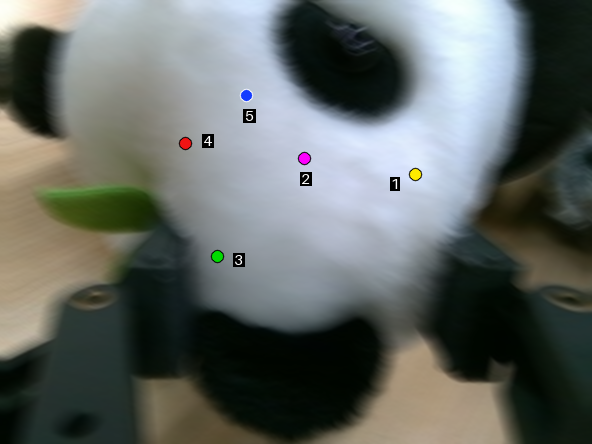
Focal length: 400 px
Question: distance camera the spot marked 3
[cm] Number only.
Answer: 7.7

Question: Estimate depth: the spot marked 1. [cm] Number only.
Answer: 7.8

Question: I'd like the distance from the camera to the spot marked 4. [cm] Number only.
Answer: 8.7

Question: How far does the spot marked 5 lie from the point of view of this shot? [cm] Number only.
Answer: 8.3

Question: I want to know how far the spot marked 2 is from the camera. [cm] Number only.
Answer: 8.4

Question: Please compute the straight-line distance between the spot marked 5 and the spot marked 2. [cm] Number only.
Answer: 1.8

